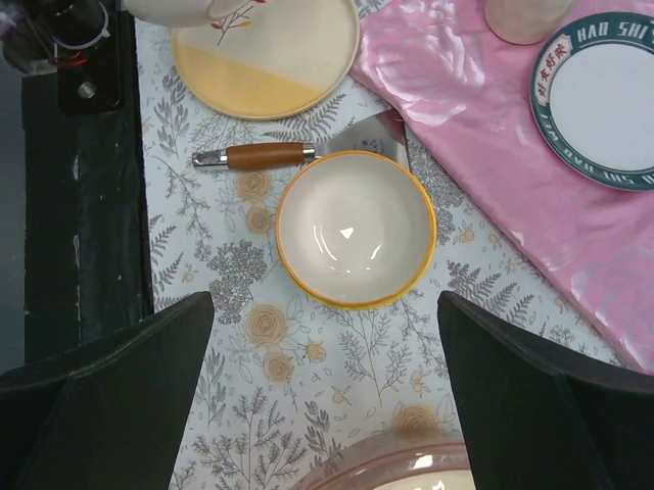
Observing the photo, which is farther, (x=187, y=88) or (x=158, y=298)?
(x=187, y=88)

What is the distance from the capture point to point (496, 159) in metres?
0.405

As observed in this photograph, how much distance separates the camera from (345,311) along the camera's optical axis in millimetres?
394

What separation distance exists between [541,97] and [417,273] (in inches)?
10.55

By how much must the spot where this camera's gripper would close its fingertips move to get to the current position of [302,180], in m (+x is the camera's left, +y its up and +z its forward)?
(0.016, 0.069, 0.139)

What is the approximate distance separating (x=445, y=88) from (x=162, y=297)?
357mm

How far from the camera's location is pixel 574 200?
0.400 metres

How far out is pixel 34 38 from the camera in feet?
1.475

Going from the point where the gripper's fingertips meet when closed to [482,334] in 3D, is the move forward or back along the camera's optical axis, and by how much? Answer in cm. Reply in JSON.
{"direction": "back", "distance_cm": 4.5}

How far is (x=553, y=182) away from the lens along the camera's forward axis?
40.3cm

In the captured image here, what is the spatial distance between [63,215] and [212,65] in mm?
225

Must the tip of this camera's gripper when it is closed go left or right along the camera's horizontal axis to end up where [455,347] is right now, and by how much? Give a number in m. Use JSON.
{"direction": "right", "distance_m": 0.042}

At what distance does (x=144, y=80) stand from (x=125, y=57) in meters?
0.041

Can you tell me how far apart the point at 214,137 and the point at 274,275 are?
0.540ft

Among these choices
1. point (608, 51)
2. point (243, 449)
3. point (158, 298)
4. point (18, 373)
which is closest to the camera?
point (18, 373)

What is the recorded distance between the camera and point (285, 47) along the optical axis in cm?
44.1

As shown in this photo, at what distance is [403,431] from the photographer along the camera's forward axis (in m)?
0.372

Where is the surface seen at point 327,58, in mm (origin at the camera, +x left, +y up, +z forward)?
(0, 208, 436)

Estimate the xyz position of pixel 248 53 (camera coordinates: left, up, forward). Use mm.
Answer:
(86, 216, 440)

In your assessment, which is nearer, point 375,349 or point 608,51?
point 375,349

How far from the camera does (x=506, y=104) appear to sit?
409mm

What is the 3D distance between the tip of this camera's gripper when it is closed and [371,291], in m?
0.152

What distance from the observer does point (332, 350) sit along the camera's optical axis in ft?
1.271

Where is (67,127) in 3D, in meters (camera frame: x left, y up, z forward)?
(0.286, 0.135, 0.437)

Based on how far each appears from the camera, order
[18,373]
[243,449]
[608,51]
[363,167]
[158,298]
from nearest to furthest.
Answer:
[18,373]
[363,167]
[243,449]
[158,298]
[608,51]

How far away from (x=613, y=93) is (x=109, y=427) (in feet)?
1.734

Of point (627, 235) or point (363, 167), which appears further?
point (627, 235)
